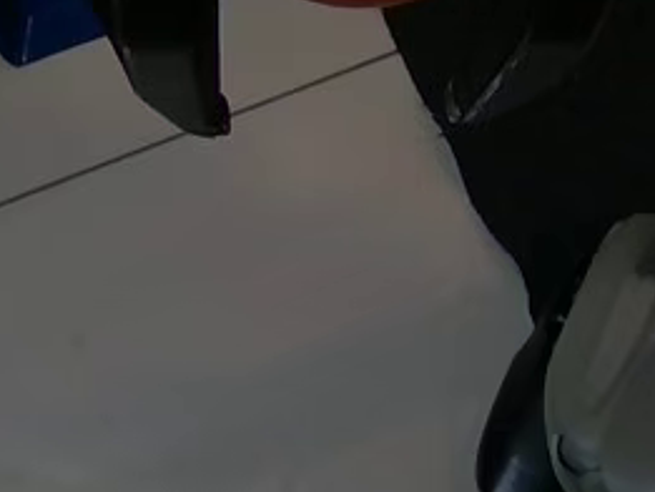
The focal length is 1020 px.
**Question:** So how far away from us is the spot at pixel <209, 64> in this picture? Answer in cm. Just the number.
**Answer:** 8.8

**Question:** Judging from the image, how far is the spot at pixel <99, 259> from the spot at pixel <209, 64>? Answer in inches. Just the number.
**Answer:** 23.3

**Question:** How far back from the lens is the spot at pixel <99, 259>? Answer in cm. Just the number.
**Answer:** 66.2

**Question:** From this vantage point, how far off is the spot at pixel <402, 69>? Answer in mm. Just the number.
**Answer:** 679

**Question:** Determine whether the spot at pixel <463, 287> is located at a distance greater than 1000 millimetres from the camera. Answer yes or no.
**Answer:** No

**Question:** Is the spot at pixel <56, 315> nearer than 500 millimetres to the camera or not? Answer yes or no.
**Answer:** No

